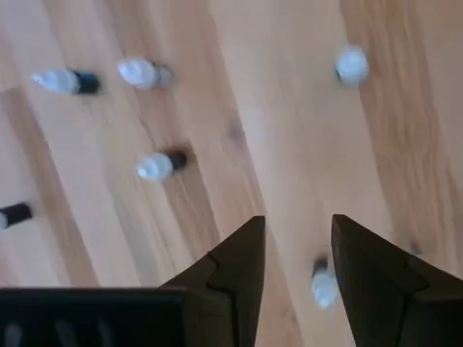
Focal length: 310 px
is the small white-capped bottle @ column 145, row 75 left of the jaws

Yes.

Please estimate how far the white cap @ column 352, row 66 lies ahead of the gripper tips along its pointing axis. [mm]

90 mm forward.

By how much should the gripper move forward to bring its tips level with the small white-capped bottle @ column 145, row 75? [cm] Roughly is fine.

Approximately 12 cm.

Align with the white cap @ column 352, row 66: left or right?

I'd say right.

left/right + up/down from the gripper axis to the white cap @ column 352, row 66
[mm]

Go 35 mm right and 54 mm up.

